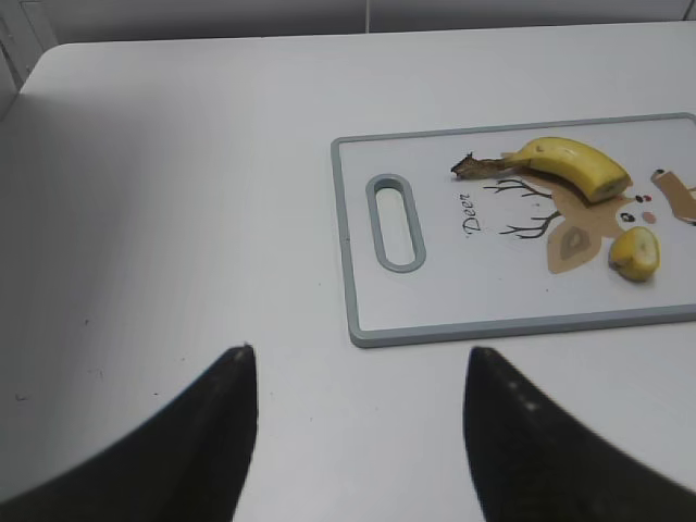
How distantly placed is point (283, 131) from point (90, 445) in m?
0.323

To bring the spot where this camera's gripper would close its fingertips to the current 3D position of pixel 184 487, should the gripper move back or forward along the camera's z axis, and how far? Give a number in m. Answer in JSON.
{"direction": "back", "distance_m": 0.046}

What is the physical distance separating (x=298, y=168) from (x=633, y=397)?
0.324 meters

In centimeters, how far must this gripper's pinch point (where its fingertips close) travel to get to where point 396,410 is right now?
24.1

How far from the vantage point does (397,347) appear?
0.377 meters

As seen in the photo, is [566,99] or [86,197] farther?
[566,99]

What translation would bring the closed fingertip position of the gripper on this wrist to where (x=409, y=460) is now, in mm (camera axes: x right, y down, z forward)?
(33, 99, 207)

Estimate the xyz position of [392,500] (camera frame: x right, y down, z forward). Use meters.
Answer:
(0.024, 0.149, 0.313)

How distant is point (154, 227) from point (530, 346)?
0.312m

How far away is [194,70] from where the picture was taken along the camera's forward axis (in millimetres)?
601

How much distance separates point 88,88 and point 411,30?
1.285ft

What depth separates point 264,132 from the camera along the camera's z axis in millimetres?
531

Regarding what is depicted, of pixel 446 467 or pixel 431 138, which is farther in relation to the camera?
pixel 431 138

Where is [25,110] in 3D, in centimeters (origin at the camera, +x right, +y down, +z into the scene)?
(-33.6, -13.9, 55.6)

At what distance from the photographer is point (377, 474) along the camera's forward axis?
12.69 inches

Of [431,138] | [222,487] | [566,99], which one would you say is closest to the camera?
[222,487]

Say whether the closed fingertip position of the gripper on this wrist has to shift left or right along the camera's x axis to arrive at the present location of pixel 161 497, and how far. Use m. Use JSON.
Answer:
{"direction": "left", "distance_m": 0.025}

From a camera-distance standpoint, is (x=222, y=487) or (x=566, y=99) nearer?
(x=222, y=487)

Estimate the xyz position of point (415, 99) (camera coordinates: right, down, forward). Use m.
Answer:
(0.068, -0.153, 0.563)

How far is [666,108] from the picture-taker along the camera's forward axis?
21.58 inches

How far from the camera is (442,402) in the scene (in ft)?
1.150

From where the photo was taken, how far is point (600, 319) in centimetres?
38.5

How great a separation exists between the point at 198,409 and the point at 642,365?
36.2 centimetres

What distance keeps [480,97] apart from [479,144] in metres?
0.082

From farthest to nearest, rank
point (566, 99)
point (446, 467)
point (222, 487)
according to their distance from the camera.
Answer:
point (566, 99) → point (446, 467) → point (222, 487)

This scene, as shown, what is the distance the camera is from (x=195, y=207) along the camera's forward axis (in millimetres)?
466

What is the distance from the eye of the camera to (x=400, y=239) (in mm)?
436
